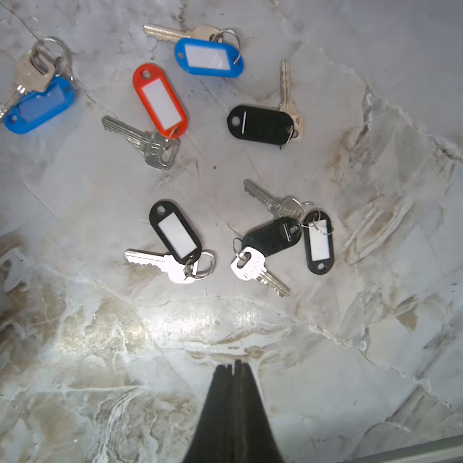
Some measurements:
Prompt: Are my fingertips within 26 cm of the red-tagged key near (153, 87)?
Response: yes

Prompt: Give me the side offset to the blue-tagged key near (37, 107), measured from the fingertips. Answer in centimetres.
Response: 12.8 cm left.

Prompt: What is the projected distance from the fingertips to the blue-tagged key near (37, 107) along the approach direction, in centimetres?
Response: 11.8 cm ahead.

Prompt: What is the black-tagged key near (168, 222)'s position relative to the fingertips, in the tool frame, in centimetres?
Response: 4.9 cm left, 0.9 cm up and 10.7 cm forward to reach the black-tagged key near (168, 222).

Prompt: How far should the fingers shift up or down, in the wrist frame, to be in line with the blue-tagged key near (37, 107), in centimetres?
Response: Jog 8.0 cm up.

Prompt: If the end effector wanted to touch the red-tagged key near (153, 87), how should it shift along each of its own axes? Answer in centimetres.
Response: The hand-frame displacement from the fingertips to the red-tagged key near (153, 87) is 5.6 cm left, 9.0 cm up and 13.4 cm forward.

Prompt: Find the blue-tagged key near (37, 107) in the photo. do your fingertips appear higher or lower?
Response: The fingertips are lower in the photo.

